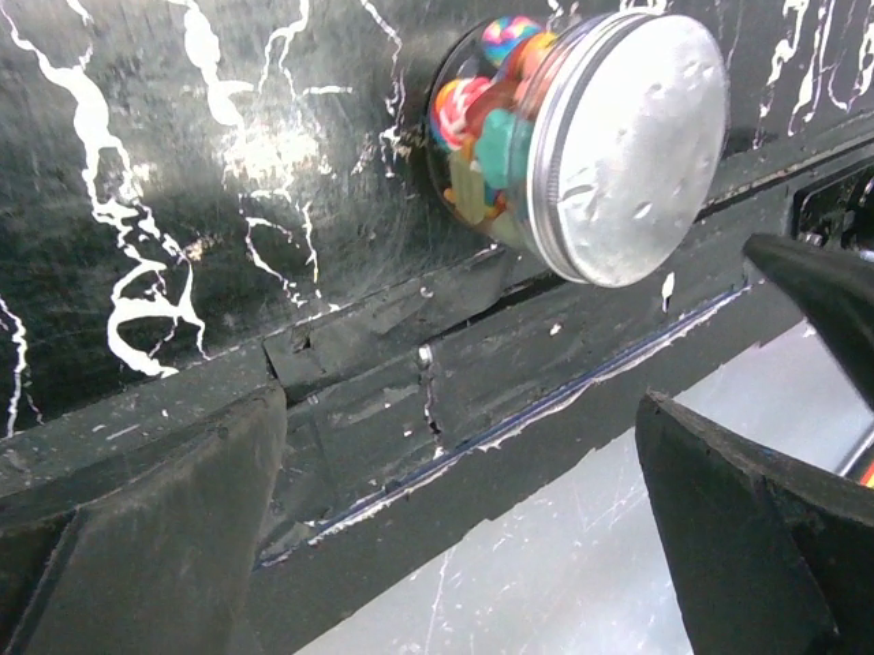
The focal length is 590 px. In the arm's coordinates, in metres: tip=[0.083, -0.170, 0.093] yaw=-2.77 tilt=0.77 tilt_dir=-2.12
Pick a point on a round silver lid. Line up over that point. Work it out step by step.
Round silver lid: at (632, 119)
Spot straight below the gripper: (317, 302)
Offset right in the picture: about 0.073 m
Offset up in the picture: about 0.063 m
Picture right, in the arm's axes = (cos(yaw), sin(yaw)) = (cos(-2.77), sin(-2.77)) = (-0.932, -0.363)
Picture up, in the arm's axes = (-sin(yaw), cos(yaw)) = (0.363, -0.932)
Move = offset right * picture right + offset up * picture up = 0.073 * (-0.932, -0.363) + 0.063 * (0.363, -0.932) = (-0.045, -0.085) m
New position = tip + move = (0.083, -0.170) + (-0.045, -0.085) = (0.038, -0.255) m
Distance to move = sqrt((-0.045)^2 + (-0.085)^2) = 0.096 m
Lined up before the move (within 0.02 m)? 0.096 >= 0.02, so no
